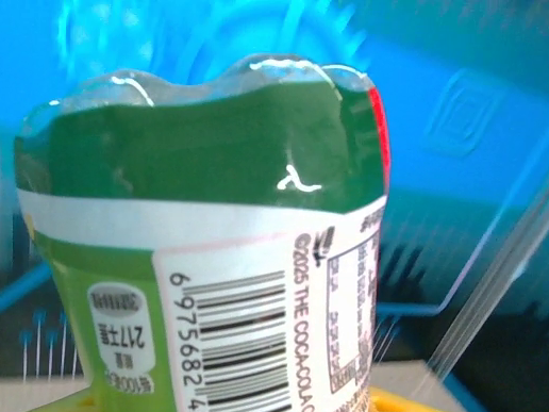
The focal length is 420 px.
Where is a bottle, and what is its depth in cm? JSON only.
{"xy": [204, 217], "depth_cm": 5.1}
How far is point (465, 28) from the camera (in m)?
0.57
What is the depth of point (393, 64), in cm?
57.2
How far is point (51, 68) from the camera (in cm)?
45.6
